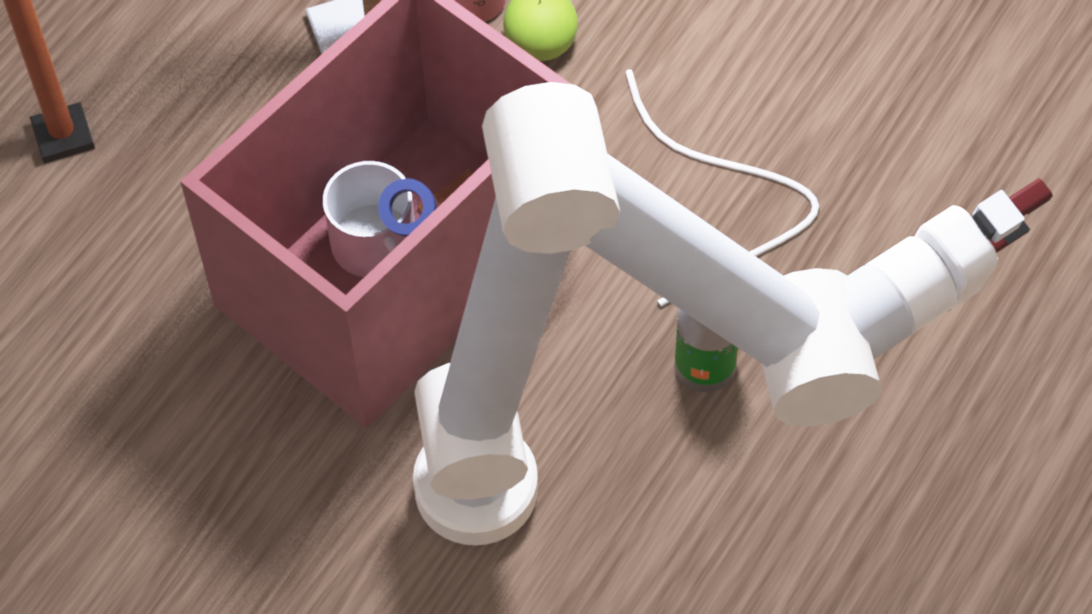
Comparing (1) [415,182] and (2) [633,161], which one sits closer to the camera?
(1) [415,182]

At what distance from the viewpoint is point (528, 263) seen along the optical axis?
1792 mm

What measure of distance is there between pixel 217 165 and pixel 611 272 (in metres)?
0.409

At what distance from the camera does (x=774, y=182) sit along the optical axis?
7.701 ft

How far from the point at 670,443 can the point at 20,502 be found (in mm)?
596

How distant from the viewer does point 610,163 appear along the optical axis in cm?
173.9

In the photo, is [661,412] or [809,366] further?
[661,412]

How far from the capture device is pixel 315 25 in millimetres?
2429

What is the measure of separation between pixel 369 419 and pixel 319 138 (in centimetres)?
26.5

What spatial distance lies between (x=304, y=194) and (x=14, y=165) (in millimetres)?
314

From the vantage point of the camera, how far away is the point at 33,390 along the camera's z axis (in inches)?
88.39

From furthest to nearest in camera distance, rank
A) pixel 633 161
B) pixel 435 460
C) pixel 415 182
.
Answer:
pixel 633 161 → pixel 415 182 → pixel 435 460

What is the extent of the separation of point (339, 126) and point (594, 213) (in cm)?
58.4

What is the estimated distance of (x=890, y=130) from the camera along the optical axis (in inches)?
93.49

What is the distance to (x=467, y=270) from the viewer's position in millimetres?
2186

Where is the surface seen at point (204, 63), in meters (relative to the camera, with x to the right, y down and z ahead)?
(-0.345, -0.246, 2.426)

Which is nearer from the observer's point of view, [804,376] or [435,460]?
[804,376]

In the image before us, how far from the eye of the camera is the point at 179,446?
221.4cm

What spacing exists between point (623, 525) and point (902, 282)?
437 millimetres

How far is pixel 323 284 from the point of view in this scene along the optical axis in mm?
2043

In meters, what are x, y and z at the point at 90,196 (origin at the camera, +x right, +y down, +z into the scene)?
(-0.445, -0.108, 2.350)

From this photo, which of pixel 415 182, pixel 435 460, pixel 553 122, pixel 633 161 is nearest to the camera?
pixel 553 122

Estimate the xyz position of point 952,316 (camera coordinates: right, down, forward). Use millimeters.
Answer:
(384, 9, 2270)
